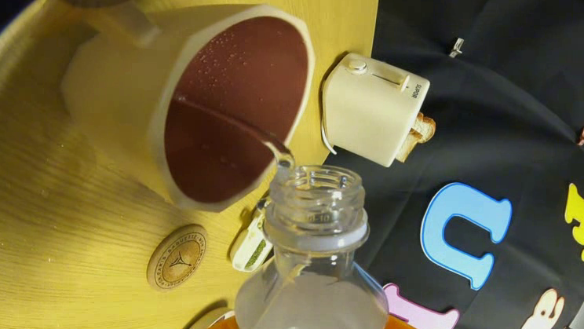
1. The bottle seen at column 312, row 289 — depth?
0.079 metres
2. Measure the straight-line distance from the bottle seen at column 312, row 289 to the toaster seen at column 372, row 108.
0.362 metres
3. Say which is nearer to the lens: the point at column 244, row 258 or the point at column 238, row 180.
the point at column 238, row 180
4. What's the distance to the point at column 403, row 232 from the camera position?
0.652 metres
